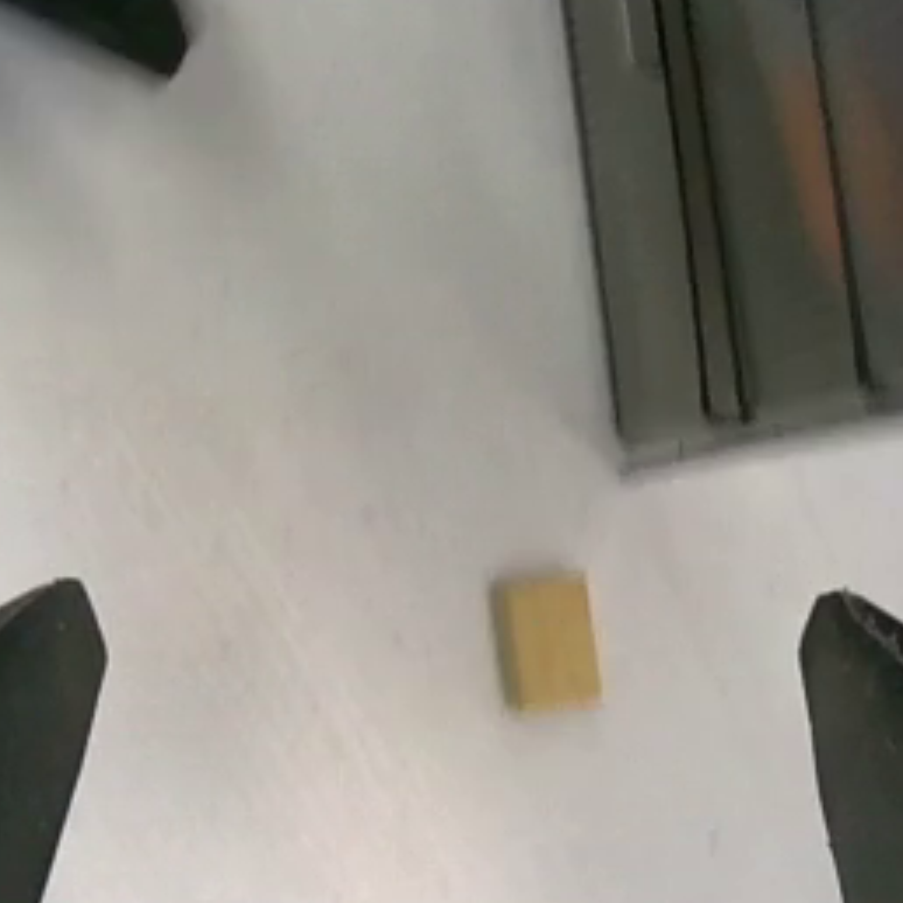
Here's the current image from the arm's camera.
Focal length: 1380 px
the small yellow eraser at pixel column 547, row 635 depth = 342 millimeters
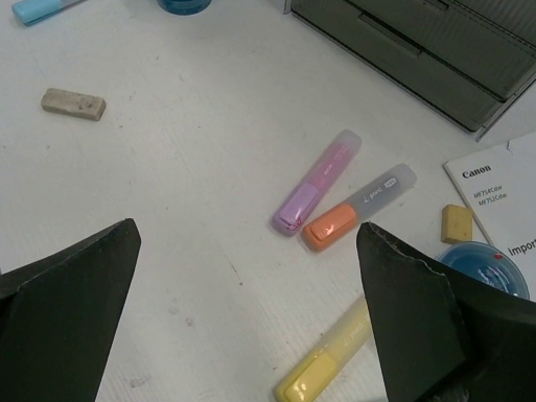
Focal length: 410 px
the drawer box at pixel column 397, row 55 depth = 400 millimeters
